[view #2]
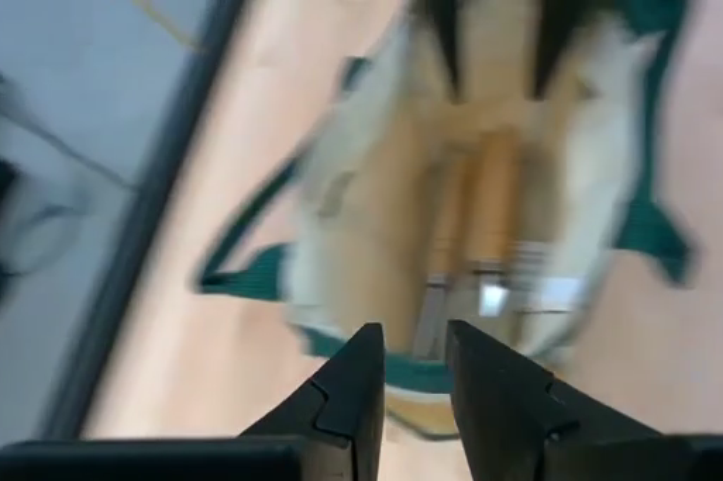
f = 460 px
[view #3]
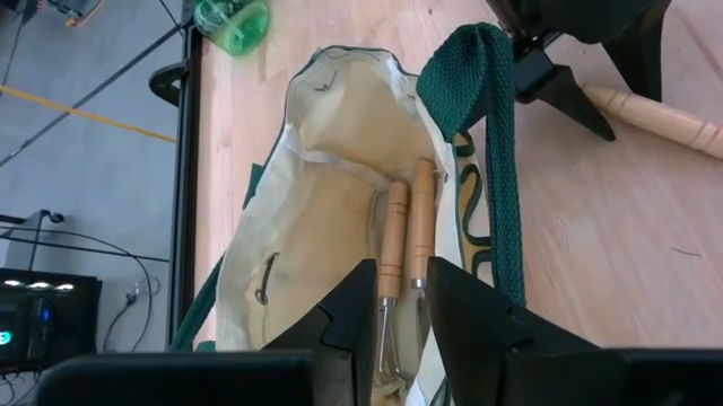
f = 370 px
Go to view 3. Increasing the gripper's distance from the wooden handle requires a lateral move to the left.
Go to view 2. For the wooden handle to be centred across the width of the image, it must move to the left.
